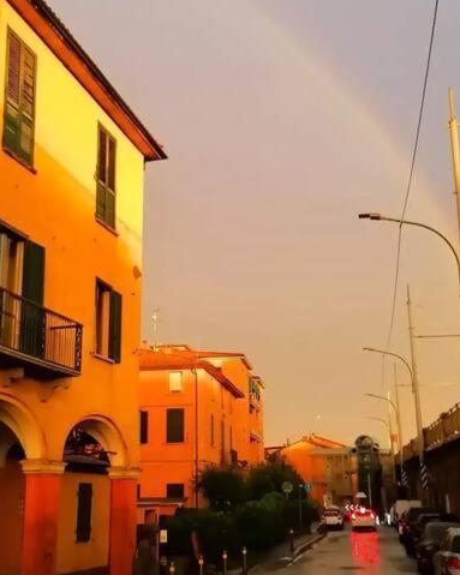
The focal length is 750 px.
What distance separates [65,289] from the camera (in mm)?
16032

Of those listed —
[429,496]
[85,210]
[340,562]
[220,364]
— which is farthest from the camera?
[220,364]

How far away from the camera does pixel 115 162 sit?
63.6 ft

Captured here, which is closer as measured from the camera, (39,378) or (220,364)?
(39,378)

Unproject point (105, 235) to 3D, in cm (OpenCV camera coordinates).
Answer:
(-304, -126, 1823)

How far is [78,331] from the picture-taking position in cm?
1565

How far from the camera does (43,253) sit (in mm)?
15108

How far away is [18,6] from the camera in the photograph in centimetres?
1495

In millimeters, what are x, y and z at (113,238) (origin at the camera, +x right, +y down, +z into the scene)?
(-2913, -1229, 18717)

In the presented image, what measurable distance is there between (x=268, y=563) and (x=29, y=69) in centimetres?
2250

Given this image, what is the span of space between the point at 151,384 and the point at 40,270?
119 feet

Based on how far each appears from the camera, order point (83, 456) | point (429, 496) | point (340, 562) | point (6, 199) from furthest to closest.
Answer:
point (429, 496) → point (340, 562) → point (83, 456) → point (6, 199)

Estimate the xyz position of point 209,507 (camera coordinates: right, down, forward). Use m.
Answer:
(-1.28, 13.66, 46.83)

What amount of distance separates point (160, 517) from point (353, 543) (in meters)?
22.9

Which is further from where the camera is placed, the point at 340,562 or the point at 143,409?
the point at 143,409

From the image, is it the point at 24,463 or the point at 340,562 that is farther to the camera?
the point at 340,562

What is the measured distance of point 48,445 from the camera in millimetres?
14710

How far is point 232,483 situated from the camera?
1862 inches

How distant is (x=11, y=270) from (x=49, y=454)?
3682mm

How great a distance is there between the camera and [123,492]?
1829 centimetres

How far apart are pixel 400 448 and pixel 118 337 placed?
5444 cm

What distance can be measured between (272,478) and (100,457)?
118ft

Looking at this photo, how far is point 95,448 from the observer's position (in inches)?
866
